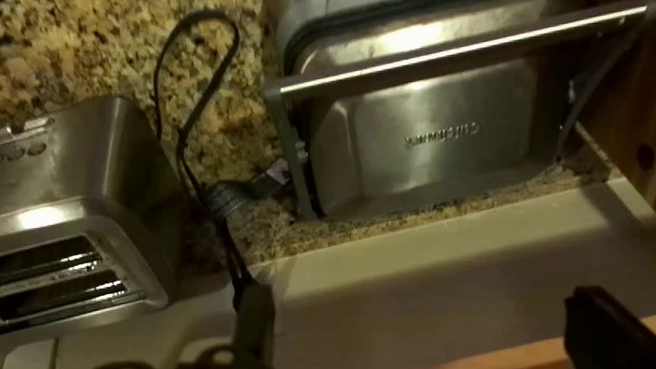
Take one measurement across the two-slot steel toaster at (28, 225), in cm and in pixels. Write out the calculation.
Actual span: about 24.1 cm
Opposite edges: (0, 129), (61, 335)
Span in the image = sqrt((61 - 0)^2 + (335 - 129)^2) = 215 px
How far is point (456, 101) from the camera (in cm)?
54.1
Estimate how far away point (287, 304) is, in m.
0.691
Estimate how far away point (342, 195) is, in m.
0.619
